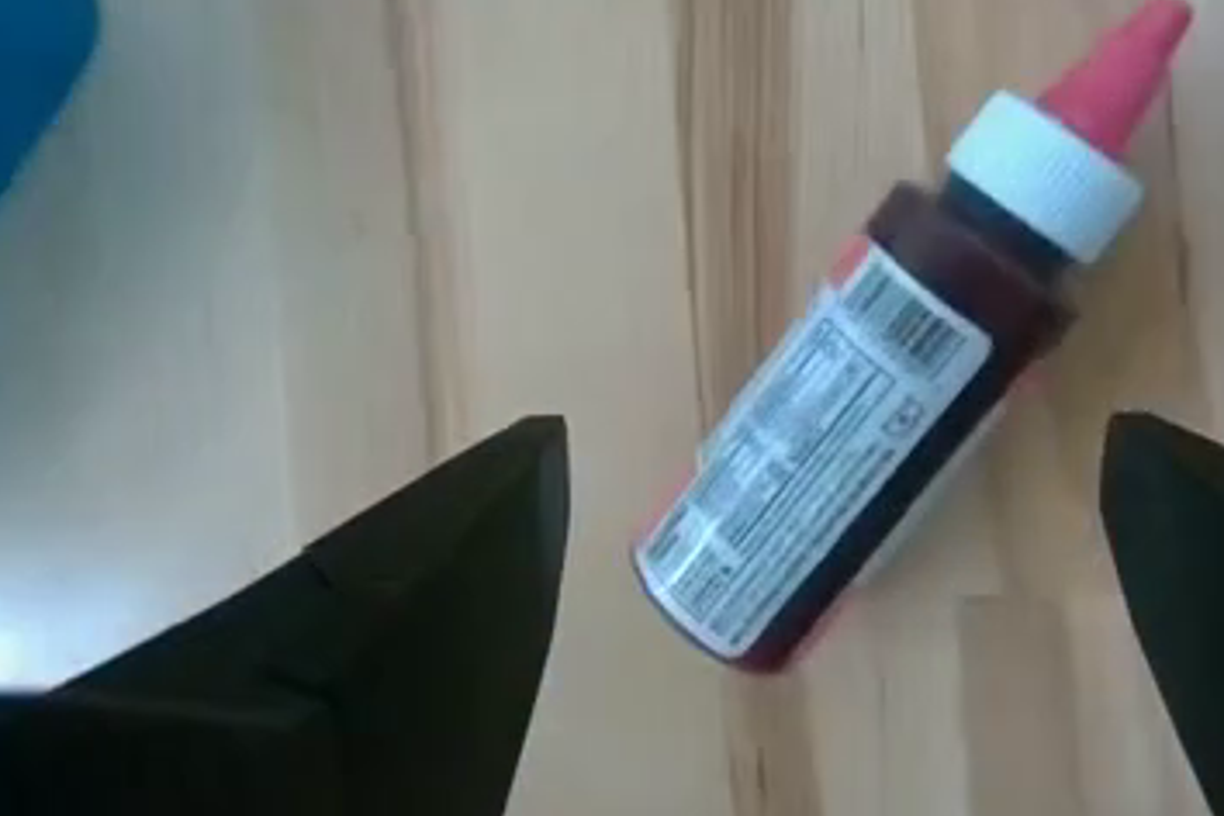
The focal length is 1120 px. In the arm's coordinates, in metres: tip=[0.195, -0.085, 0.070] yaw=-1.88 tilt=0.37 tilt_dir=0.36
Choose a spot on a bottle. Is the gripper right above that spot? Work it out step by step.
Bottle: at (873, 399)
Where the gripper would land: (890, 382)
Error right in the image ≈ -0.003 m
Error up in the image ≈ -0.002 m
Image right, in the arm's axes = (cos(yaw), sin(yaw)) = (cos(-1.88), sin(-1.88)) = (-0.304, -0.953)
Image up, in the arm's axes = (-sin(yaw), cos(yaw)) = (0.953, -0.304)
Move = error right · image right + error up · image up = -0.003 · (-0.304, -0.953) + (-0.002) · (0.953, -0.304) = (-0.001, 0.003) m
Target = tip + move = (0.195, -0.085) + (-0.001, 0.003) = (0.194, -0.082) m
Distance to move = √((-0.001)² + 0.003²) = 0.003 m
Lined up (within 0.02 m)? 0.003 < 0.02, so yes
